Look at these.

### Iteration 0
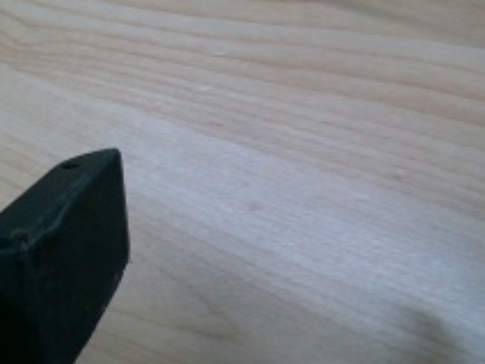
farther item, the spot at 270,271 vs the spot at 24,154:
The spot at 24,154.
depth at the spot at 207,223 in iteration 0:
5.3 inches.

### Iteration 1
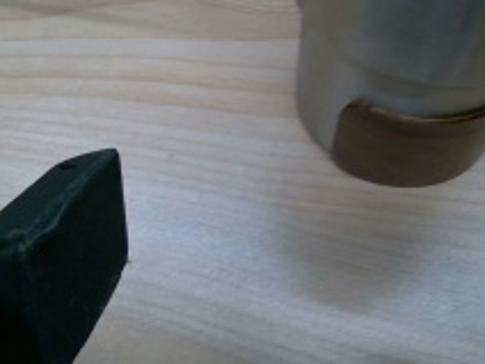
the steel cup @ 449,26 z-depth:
3.8 inches.
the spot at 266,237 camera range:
5.6 inches.
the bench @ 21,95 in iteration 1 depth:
6.9 inches.

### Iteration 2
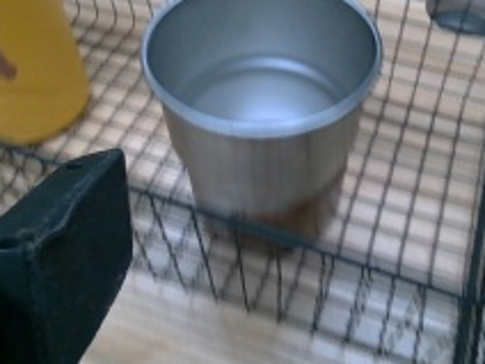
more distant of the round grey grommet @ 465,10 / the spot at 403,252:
The round grey grommet @ 465,10.
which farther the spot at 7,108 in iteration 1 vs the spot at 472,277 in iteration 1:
The spot at 7,108 in iteration 1.
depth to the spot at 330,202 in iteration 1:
5.8 inches.
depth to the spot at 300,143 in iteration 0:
5.7 inches.
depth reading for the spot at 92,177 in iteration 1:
3.1 inches.
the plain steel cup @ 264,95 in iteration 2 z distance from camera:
7.9 inches.
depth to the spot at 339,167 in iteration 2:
7.3 inches.
